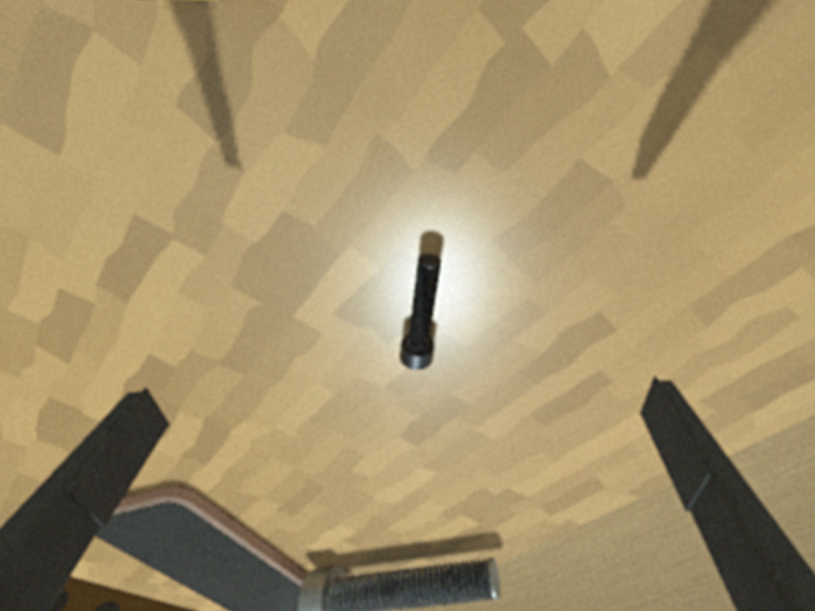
(1) How far in the gripper's pointing direction does the bolt located at (392, 591) lie beyond the fingertips? Use a full sentence.
Solution: The axial distance from the jaws to the bolt located at (392, 591) is 3.3 centimetres.
(2) Compute the distance from the fingertips to the bolt located at (422, 315). Use a full sentence.
Solution: The distance separating the bolt located at (422, 315) from the fingertips is 4.6 centimetres.
(3) How far forward is point (26, 475), measured from the fingertips along where the gripper points? Use a full sentence.
Solution: The along-axis distance from the fingertips to point (26, 475) works out to 6.1 centimetres.
